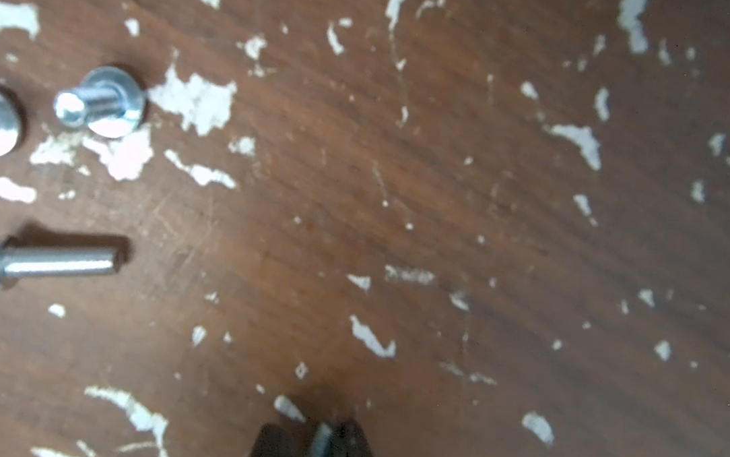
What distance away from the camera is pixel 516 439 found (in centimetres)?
10.6

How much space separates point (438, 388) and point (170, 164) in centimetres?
7.0

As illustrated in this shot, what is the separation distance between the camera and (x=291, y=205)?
87mm

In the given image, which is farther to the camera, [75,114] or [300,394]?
[300,394]

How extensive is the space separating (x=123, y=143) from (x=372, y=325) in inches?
2.35

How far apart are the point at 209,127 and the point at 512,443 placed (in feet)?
0.29

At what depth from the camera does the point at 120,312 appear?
89 mm

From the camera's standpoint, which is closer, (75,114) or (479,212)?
(75,114)

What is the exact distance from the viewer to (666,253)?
0.10 m

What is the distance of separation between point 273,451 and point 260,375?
0.55 inches

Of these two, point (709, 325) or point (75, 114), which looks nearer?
point (75, 114)

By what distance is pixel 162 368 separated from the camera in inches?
3.69

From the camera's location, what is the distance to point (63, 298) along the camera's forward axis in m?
0.09

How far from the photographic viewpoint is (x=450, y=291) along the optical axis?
0.312ft

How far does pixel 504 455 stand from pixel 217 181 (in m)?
0.08

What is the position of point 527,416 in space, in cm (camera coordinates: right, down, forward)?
(3.3, 3.7, 10.5)

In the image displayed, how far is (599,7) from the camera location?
83 millimetres

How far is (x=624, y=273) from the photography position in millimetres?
97

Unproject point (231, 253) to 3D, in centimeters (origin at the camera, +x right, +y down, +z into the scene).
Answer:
(-2.7, 0.4, 8.8)

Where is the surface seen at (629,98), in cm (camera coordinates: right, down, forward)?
(4.7, -2.2, 8.8)
